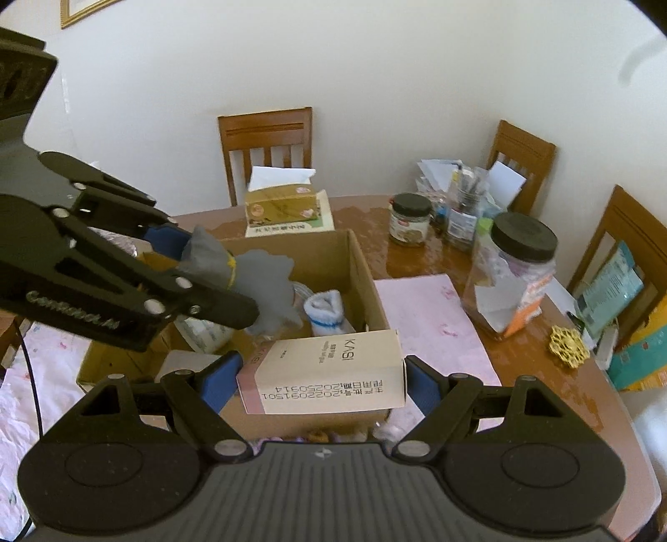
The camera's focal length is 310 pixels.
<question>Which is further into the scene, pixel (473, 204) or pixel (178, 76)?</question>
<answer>Pixel (178, 76).</answer>
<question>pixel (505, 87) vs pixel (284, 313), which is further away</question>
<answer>Pixel (505, 87), it's more distant.</answer>
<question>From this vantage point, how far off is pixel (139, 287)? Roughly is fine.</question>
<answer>It's 99 mm away.</answer>
